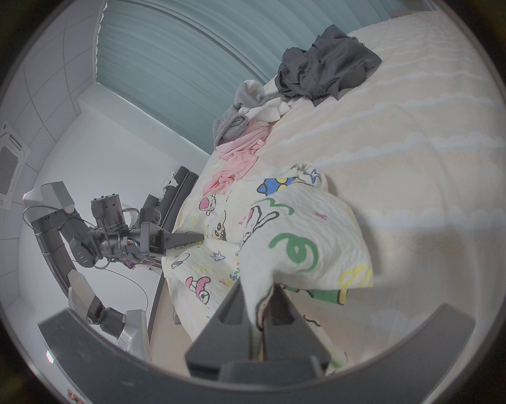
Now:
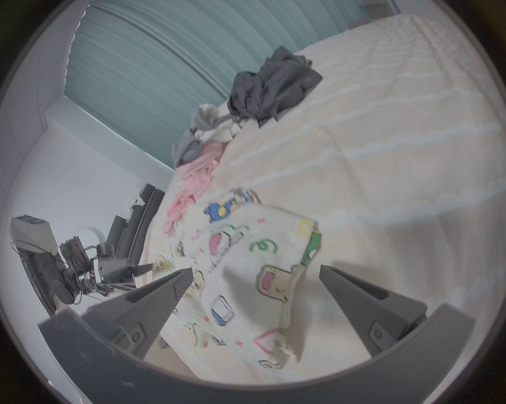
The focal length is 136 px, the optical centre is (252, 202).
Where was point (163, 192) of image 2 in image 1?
[197, 175]
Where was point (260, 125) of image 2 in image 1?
[316, 104]
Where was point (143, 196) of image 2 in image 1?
[176, 177]
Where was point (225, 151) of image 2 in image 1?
[272, 131]
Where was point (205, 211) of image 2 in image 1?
[258, 189]
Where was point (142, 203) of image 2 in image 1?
[175, 185]
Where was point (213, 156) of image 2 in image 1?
[259, 135]
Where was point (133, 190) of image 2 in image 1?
[167, 171]
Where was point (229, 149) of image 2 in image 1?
[277, 129]
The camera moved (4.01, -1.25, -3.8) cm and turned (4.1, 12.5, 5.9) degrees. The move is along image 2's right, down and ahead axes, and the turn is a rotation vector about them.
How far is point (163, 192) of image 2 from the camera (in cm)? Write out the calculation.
Same point in image 1: (197, 175)
Lens distortion: too large to triangulate
Depth by eye ≈ 192.4 cm
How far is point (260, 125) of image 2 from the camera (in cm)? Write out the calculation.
Same point in image 1: (316, 104)
Lens distortion: too large to triangulate
Depth by eye ≈ 31.4 cm
